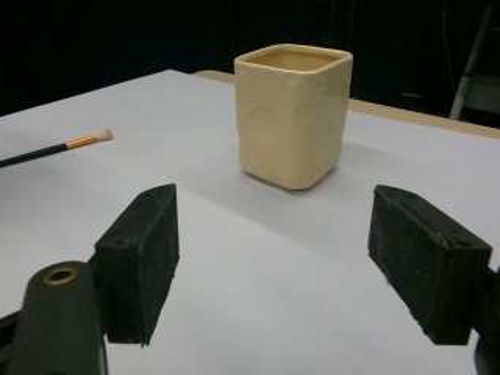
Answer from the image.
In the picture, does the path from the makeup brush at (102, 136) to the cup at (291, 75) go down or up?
Up

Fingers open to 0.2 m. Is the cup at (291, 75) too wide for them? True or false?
False

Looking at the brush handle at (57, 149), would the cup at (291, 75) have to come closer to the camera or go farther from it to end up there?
Farther

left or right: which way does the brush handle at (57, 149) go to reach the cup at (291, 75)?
Right

